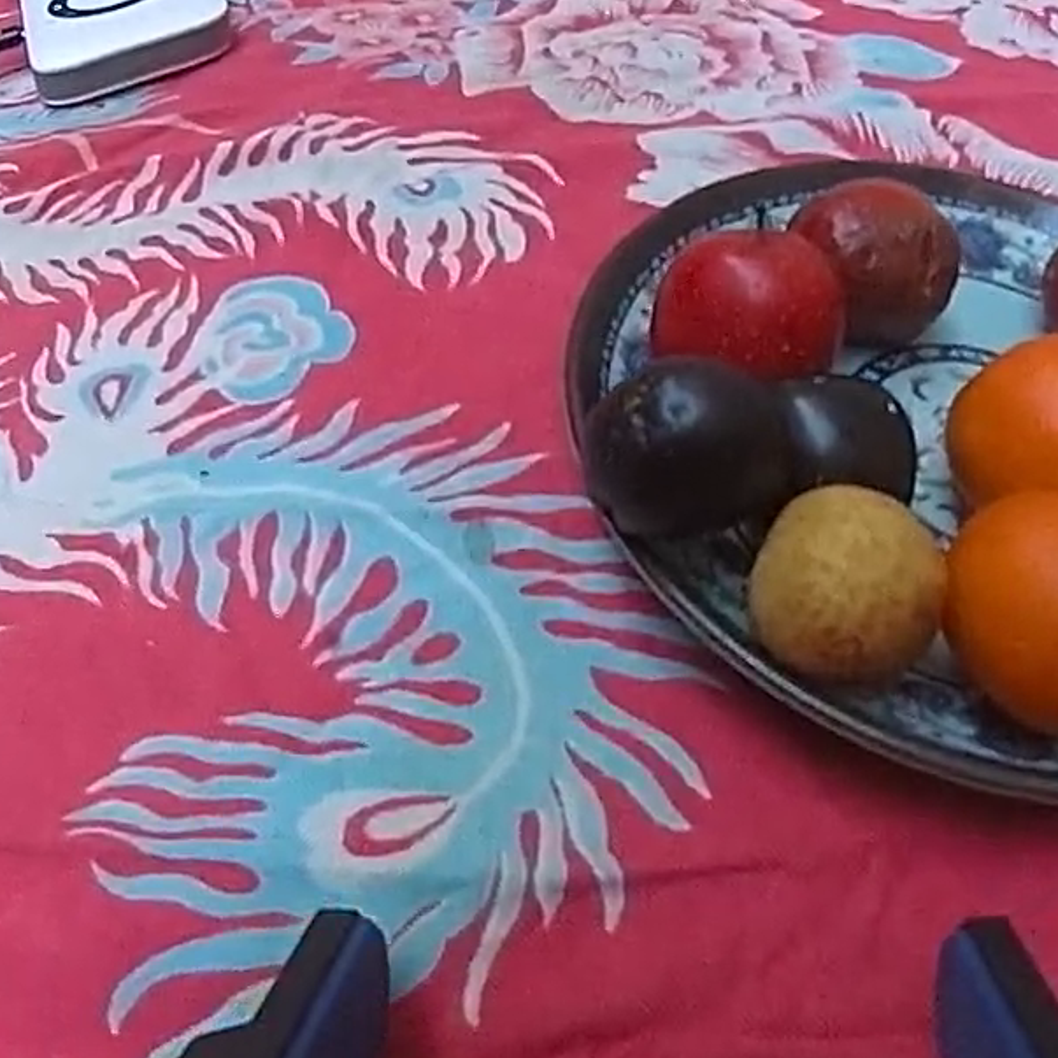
> what move in the camera's directions, left/right, up/down and forward/back, gets the dull yellow fruit seen at 851,569 to where the blue-patterned plate seen at 929,718 is? Measure in cm.
1.4 centimeters right, 1.9 centimeters down and 1.6 centimeters forward
> How must the dark fruit seen at 890,244 translate in the camera frame (left/right, up/down, forward/back) to arrive where the dull yellow fruit seen at 851,569 is? Measure in cm.
1.6 centimeters left, 5.9 centimeters down and 4.1 centimeters back
> Is the dull yellow fruit seen at 851,569 too wide to grasp if the fingers open to 4.2 centimeters? Return a boolean.
false
